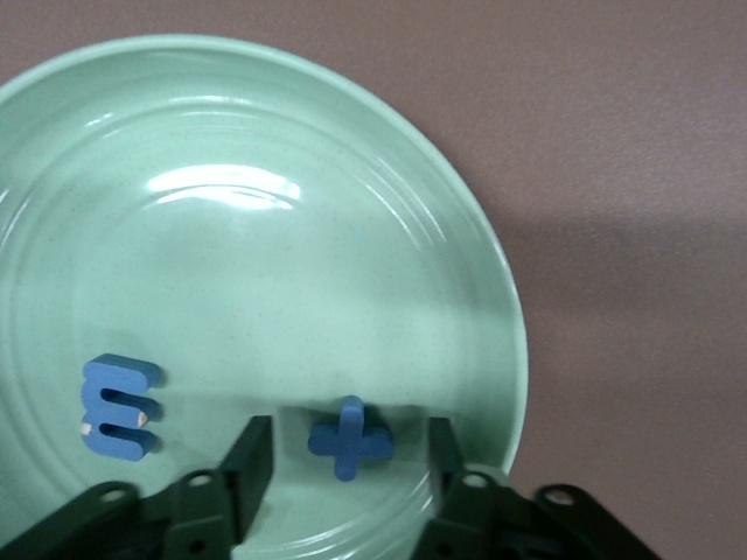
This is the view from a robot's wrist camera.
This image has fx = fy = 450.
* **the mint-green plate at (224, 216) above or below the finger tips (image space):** Above.
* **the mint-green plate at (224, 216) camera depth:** 149 millimeters.
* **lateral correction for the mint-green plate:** Left.
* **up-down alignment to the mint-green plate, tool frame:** Up by 86 millimeters.
